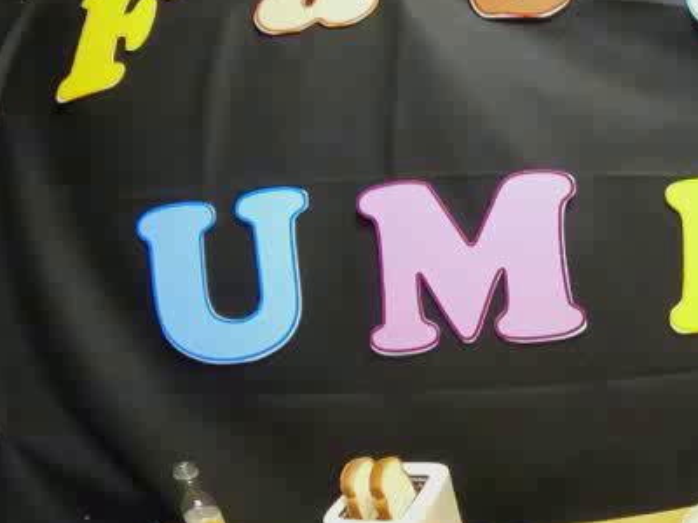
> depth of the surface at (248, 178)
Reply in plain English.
That's 99.5 cm.
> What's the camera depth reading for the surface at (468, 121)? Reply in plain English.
About 92.6 cm from the camera.
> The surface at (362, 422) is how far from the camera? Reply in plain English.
91.9 cm.
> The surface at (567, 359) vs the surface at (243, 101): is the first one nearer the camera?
Yes
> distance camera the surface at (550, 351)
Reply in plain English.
86.5 cm.
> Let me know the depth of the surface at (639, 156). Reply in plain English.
Depth: 86.8 cm.
